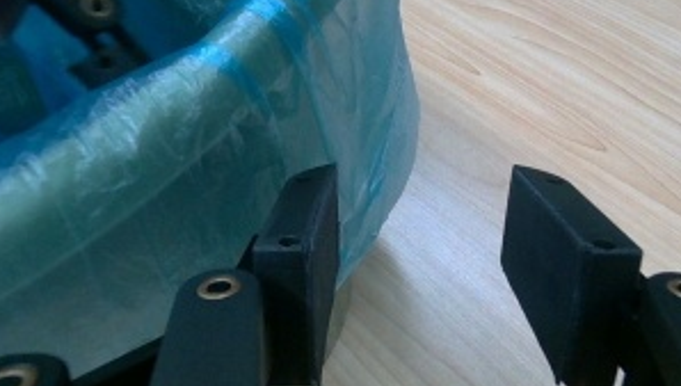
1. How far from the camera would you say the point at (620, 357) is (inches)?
Roughly 2.8 inches.
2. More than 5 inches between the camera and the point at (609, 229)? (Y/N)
N.
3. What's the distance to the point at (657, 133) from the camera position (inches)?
Roughly 11.3 inches.
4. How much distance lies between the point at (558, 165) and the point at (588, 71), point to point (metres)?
Roughly 0.086 metres.
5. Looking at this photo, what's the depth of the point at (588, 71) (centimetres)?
Roughly 32.3 centimetres.
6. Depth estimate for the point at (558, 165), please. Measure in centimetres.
Roughly 28.5 centimetres.
